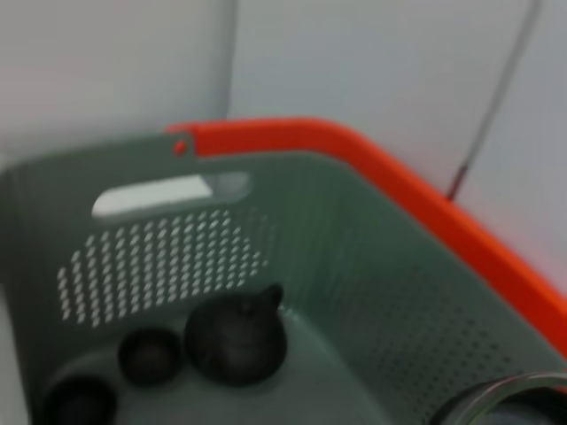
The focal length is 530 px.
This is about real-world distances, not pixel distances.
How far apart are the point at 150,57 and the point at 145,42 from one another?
0.067 ft

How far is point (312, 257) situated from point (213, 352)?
0.114 metres

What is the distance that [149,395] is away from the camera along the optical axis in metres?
0.396

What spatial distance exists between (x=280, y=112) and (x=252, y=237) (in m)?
0.154

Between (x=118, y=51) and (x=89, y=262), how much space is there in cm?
33.9

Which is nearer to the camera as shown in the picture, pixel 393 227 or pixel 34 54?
pixel 393 227

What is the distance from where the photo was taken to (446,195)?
0.341 metres

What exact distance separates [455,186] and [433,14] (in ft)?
0.340

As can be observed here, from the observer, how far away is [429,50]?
33.1cm

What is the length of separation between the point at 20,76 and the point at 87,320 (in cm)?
33.4

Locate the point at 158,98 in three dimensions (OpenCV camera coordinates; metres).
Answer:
(-0.164, -0.146, 0.676)

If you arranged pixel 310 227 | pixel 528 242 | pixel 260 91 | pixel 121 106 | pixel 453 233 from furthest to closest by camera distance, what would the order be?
pixel 121 106, pixel 260 91, pixel 310 227, pixel 453 233, pixel 528 242

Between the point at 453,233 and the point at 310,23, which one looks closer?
the point at 453,233

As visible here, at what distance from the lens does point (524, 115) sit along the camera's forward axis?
279mm

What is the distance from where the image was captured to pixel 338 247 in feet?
1.380

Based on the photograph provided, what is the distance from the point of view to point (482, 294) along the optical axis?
1.042 ft

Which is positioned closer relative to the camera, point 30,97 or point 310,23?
point 310,23

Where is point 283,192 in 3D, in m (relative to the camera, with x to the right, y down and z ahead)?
(-0.004, -0.017, 0.408)

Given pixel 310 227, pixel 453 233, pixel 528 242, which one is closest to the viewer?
pixel 528 242

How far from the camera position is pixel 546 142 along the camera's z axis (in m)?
0.271

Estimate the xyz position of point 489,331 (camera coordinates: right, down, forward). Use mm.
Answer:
(117, 68, 315)

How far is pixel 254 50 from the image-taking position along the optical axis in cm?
55.7

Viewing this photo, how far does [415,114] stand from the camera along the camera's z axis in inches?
13.87
